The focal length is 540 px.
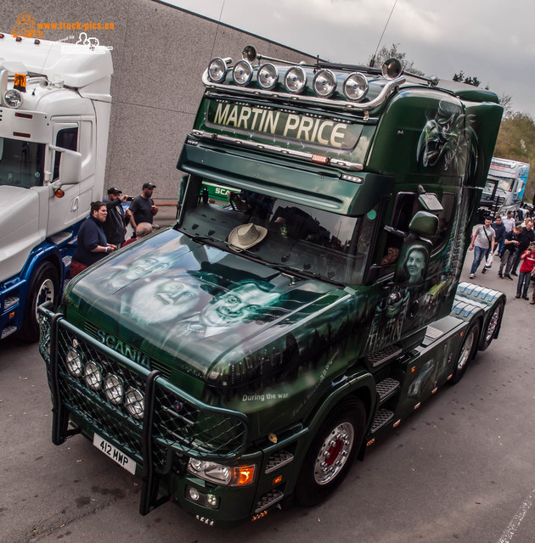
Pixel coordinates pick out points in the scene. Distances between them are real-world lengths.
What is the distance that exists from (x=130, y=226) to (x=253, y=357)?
728 centimetres

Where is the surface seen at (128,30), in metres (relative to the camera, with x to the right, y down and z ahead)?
(-3.65, -6.36, 14.27)

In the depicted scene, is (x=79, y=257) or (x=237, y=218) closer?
(x=237, y=218)

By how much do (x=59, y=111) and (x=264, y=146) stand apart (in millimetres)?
3593

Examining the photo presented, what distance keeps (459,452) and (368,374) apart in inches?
91.3

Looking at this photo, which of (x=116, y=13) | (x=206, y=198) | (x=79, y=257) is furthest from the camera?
(x=116, y=13)

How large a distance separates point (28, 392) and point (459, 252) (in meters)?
5.09

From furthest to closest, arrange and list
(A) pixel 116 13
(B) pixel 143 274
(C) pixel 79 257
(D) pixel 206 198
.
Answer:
(A) pixel 116 13 → (C) pixel 79 257 → (D) pixel 206 198 → (B) pixel 143 274

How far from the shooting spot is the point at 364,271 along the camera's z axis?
456 centimetres

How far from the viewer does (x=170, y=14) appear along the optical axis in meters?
15.1

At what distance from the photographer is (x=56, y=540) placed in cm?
404

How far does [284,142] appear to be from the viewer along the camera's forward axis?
475 cm

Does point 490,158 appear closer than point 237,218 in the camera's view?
No

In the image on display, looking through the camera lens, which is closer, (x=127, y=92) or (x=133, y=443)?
(x=133, y=443)

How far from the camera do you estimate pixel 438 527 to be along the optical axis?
4.85 meters

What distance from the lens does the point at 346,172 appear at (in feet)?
14.5

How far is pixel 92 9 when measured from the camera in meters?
13.3

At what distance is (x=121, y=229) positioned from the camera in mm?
8836

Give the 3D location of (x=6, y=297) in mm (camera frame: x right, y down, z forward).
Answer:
(-3039, 301, 6312)

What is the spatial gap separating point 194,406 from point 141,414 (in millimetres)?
687

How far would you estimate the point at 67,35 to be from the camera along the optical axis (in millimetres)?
13133

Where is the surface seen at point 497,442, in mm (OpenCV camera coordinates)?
(2767, 2061, 6535)

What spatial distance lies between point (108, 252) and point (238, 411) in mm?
4780
